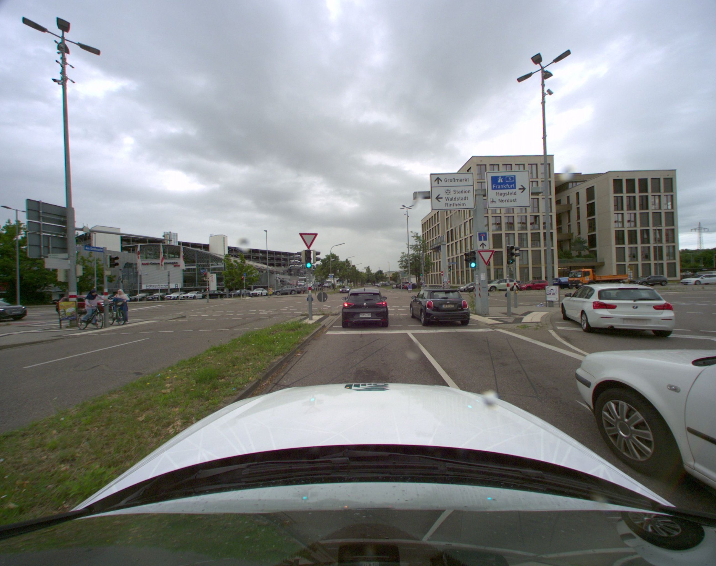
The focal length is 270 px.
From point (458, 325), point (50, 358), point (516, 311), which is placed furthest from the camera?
point (516, 311)

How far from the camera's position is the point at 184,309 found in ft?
73.2

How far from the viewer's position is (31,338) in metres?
9.89

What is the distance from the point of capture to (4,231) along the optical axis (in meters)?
41.6

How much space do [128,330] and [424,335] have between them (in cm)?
1161

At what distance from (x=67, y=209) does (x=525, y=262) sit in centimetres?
6368

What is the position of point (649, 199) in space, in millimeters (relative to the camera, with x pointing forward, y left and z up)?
(55991, -59812, 16884)

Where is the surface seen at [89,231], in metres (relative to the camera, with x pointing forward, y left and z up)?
(15.35, 15.67, 2.84)

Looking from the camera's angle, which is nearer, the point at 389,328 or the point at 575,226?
the point at 389,328

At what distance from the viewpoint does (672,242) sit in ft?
183

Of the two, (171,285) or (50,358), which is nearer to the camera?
(50,358)

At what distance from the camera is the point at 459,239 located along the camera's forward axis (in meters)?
62.6

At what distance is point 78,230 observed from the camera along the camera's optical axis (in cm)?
1478

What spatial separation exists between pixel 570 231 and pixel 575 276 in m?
39.0

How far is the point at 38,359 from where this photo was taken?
20.6 ft

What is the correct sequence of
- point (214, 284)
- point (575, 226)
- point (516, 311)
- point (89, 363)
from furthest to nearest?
point (575, 226)
point (214, 284)
point (516, 311)
point (89, 363)

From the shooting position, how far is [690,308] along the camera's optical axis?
1331 cm

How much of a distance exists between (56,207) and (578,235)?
84.0 m

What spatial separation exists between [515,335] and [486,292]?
22475 millimetres

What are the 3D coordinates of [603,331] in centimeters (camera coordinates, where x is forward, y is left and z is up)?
(769, -691, -143)

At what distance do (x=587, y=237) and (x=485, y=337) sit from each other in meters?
73.0

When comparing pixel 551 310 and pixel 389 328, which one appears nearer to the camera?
pixel 389 328

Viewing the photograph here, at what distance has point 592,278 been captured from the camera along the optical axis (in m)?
35.0
